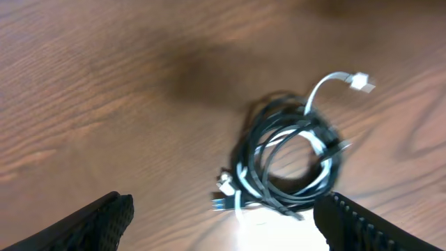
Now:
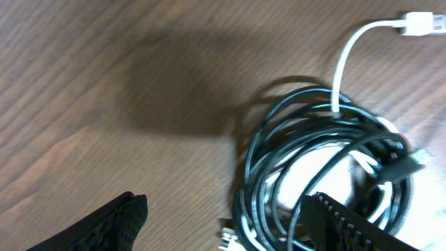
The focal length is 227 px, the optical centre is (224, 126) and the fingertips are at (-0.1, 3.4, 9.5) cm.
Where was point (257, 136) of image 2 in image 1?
[258, 120]
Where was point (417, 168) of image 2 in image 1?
[343, 149]
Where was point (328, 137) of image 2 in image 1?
[296, 122]
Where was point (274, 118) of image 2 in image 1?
[271, 111]
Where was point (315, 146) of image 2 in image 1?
[290, 126]
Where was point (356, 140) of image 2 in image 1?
[311, 127]
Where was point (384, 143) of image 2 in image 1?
[329, 135]
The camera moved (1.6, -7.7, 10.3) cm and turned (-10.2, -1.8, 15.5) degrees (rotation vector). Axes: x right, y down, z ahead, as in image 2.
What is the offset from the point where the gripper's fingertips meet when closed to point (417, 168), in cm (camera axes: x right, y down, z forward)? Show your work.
In image 1: (343, 149)
Lens distortion: small
With the camera's turn undone = (343, 149) rotated by (10.2, 1.8, -15.5) degrees = (350, 74)
Shift in y = 74 - 168 = -94 px
Pixels from centre = 74 - 126 = -52 px
Depth = (focal length * move down - pixels from centre * move ahead) / shift = (227 * (-7.7) - (-52) * 10.3) / (-94) = (-1747.9 - (-535.6)) / (-94) = -1212.3 / (-94) = 12.9 cm
Right of the camera = (x - centre x) * depth / focal length = (417 - 224) * 12.9 / 227 = 11.0 cm
Down from the camera = (y - centre y) * depth / focal length = (168 - 126) * 12.9 / 227 = 2.4 cm
From the fingertips = (right, down, depth) - fingertips = (11.0, 2.4, 12.9) - (-0.1, 3.4, 9.5) = (11.1, -1.0, 3.4) cm
Would closing now pinch that exact spot? no
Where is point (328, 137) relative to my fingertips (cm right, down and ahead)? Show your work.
In image 1: (296, 122)
Lens distortion: small
With the camera's turn undone = (296, 122) rotated by (10.2, 1.8, -15.5) degrees = (297, 60)
Shift in y = 60 - 137 = -77 px
Pixels from centre = 60 - 126 = -66 px
Depth = (focal length * move down - pixels from centre * move ahead) / shift = (227 * (-7.7) - (-66) * 10.3) / (-77) = (-1747.9 - (-679.8)) / (-77) = -1068.1 / (-77) = 13.9 cm
Right of the camera = (x - centre x) * depth / focal length = (328 - 224) * 13.9 / 227 = 6.4 cm
Down from the camera = (y - centre y) * depth / focal length = (137 - 126) * 13.9 / 227 = 0.7 cm
From the fingertips = (right, down, depth) - fingertips = (6.4, 0.7, 13.9) - (-0.1, 3.4, 9.5) = (6.5, -2.7, 4.4) cm
Would closing now pinch that exact spot? no
